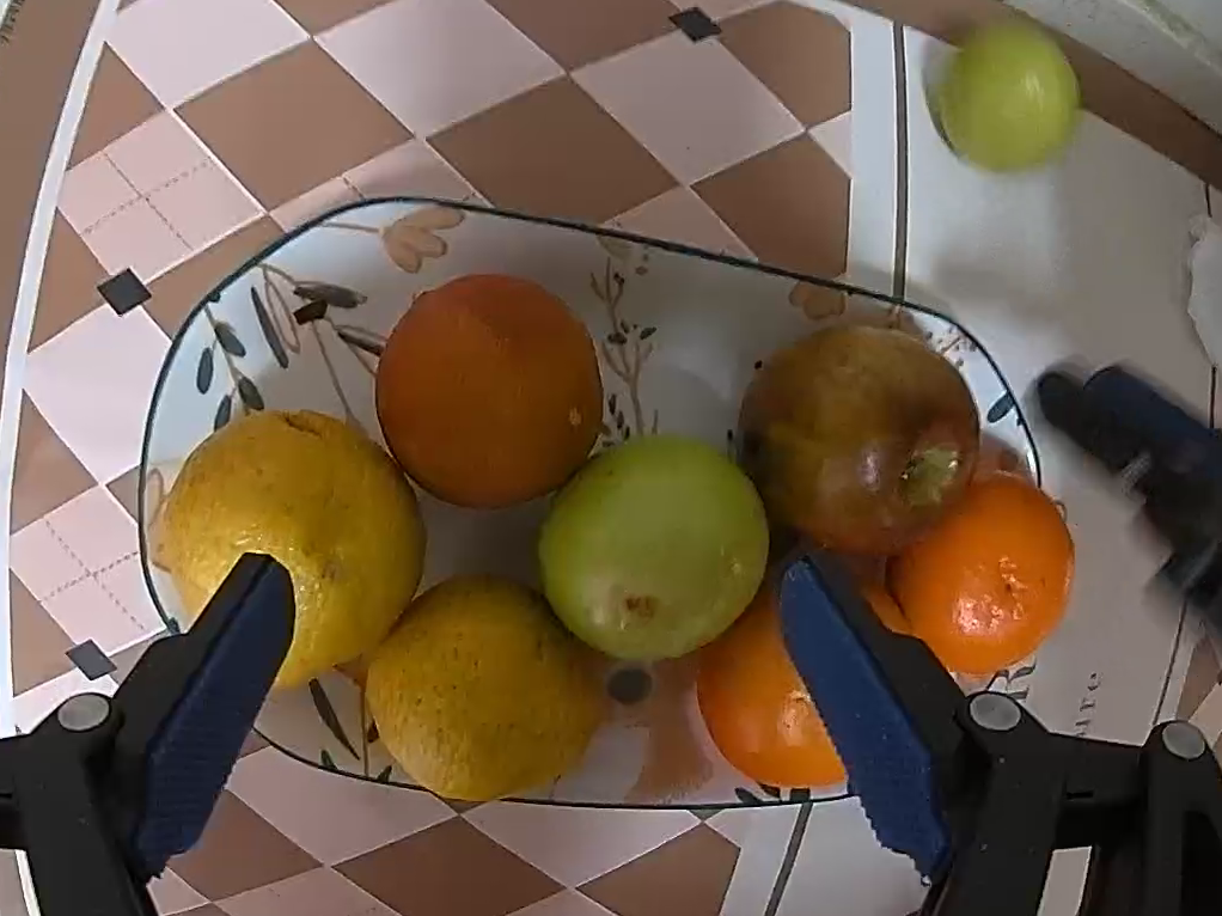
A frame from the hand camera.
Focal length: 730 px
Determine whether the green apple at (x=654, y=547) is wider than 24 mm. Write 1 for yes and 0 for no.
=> 1
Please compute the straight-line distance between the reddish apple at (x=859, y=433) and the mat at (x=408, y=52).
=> Approximately 171 mm.
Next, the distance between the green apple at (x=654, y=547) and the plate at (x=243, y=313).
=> Around 118 mm.
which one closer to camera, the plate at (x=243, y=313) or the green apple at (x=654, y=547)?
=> That would be the green apple.
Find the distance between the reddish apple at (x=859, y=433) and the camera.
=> Around 159 mm.
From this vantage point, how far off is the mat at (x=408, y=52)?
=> About 214 mm from the camera.
